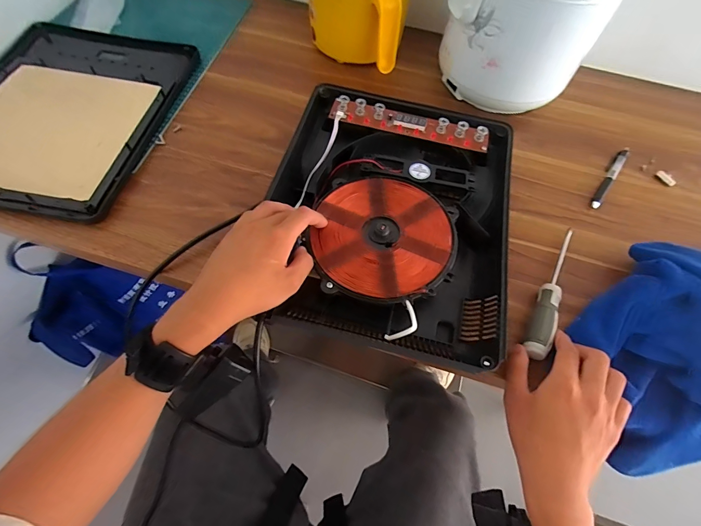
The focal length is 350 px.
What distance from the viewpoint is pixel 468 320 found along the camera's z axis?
1.215 feet

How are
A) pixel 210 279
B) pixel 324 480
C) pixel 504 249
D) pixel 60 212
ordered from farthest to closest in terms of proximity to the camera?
pixel 324 480, pixel 60 212, pixel 504 249, pixel 210 279

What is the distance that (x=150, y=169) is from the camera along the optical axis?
0.47 m

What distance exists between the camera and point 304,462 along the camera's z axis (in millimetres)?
925

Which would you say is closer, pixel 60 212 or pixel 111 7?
pixel 60 212

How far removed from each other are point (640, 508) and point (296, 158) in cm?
142.3

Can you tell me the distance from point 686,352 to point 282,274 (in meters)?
0.39

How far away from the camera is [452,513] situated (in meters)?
0.45

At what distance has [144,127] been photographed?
48.7 centimetres

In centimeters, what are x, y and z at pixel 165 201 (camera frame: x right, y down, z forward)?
(-23.5, -7.7, 44.5)

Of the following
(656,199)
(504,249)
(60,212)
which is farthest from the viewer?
(656,199)

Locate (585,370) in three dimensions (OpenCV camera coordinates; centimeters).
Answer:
(21.7, 9.9, 32.5)

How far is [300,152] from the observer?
0.45 m

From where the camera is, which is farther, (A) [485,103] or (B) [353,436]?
(B) [353,436]

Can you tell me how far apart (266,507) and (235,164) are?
45.3cm

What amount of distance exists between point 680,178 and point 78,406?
0.78m

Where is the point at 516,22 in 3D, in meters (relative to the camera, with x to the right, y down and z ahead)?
(0.207, -0.300, 0.438)

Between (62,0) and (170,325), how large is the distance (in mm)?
712

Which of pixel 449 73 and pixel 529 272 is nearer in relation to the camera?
pixel 529 272

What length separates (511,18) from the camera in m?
0.44

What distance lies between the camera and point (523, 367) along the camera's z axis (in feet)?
1.15

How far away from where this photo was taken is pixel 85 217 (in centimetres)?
41.5

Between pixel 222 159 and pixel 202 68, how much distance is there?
0.20 metres
